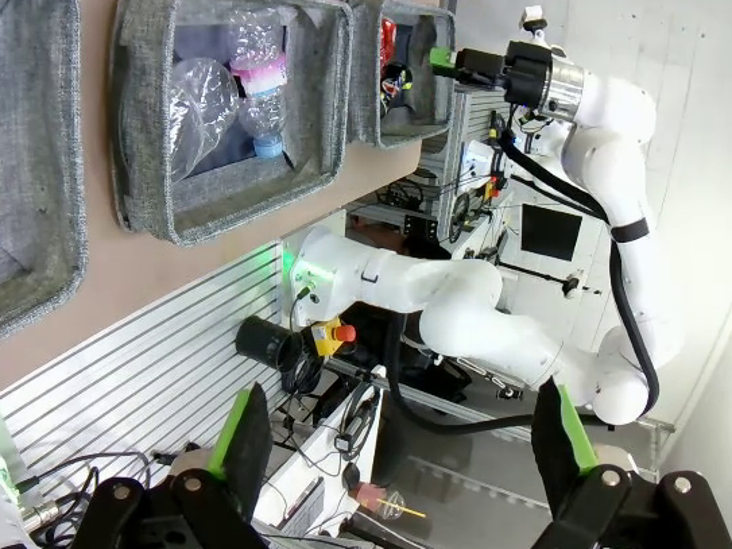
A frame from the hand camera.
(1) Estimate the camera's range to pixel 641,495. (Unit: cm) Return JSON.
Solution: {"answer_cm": 9.3}
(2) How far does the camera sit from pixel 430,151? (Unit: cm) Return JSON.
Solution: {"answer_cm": 199.4}
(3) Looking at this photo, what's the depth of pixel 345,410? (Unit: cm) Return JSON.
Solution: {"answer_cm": 121.1}
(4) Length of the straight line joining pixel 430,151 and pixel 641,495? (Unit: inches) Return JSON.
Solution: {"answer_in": 78.5}
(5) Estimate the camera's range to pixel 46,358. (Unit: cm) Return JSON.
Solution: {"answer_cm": 37.3}
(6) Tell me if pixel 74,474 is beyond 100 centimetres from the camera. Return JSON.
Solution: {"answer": false}
